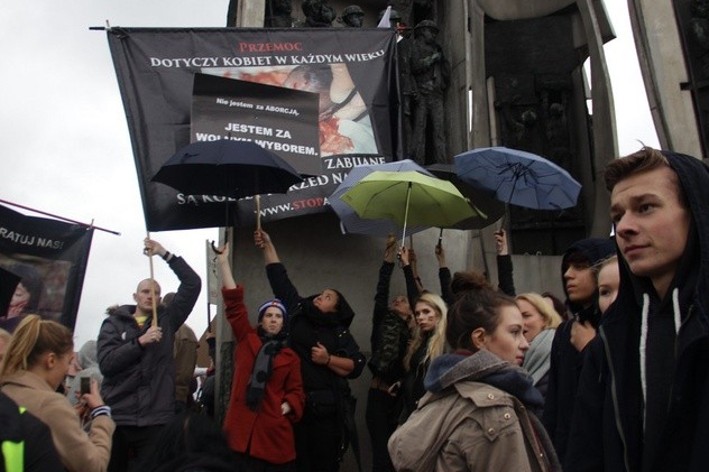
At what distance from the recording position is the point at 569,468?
2433 mm

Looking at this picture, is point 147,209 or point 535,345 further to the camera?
point 147,209

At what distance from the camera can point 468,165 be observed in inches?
304

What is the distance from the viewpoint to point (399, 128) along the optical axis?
29.0ft

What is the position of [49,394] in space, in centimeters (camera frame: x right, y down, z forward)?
(-129, 67, 344)

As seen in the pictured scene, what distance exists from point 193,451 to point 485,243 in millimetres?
9914

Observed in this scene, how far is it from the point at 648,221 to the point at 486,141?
12108 millimetres

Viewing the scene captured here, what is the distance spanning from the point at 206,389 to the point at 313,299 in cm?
187

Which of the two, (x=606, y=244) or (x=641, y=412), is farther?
(x=606, y=244)

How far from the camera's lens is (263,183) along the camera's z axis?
7075 millimetres

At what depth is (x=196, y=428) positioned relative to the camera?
116 inches

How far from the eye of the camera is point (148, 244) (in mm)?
6912

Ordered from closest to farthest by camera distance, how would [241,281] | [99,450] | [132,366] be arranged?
[99,450]
[132,366]
[241,281]

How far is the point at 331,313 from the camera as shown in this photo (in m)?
6.91

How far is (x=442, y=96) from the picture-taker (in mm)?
10520

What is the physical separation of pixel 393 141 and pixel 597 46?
6070 millimetres

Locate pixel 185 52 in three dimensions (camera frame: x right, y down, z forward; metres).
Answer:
(-1.71, -1.86, 8.15)

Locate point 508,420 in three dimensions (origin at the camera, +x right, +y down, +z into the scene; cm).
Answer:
(55, 66, 289)

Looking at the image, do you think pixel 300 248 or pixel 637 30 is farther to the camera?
pixel 637 30

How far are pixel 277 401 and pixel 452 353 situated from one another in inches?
130

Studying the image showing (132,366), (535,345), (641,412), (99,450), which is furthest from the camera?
(132,366)

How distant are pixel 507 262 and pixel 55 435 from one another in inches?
184

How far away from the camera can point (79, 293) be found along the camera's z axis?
8.24m
